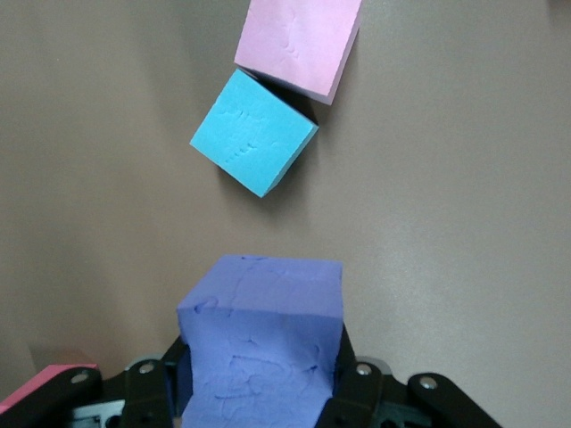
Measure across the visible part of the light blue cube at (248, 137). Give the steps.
True size ~ 5.8 cm
Edges: (224, 171), (277, 98)
Apparent size = sqrt((277 - 224)**2 + (171 - 98)**2) = 90 px
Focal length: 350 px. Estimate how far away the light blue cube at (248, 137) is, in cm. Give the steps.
Depth = focal length * true size / apparent size = 350 * 5.8 / 90 = 22.6 cm
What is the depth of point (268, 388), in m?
0.126
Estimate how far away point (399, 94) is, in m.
0.259
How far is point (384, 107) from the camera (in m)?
0.263
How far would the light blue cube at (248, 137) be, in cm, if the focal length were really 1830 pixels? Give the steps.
Depth = focal length * true size / apparent size = 1830 * 5.8 / 90 = 117.9 cm
